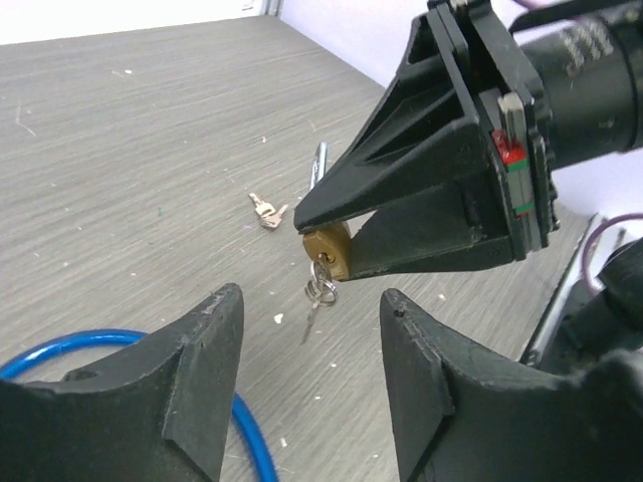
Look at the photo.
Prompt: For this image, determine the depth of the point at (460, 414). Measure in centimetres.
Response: 6.6 centimetres

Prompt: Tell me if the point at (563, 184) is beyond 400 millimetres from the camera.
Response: yep

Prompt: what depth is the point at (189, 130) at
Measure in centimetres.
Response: 53.4 centimetres

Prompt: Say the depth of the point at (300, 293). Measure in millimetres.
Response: 410 millimetres

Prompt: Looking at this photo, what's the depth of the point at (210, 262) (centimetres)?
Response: 40.3 centimetres

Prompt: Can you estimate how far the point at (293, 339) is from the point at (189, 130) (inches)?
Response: 12.1 inches

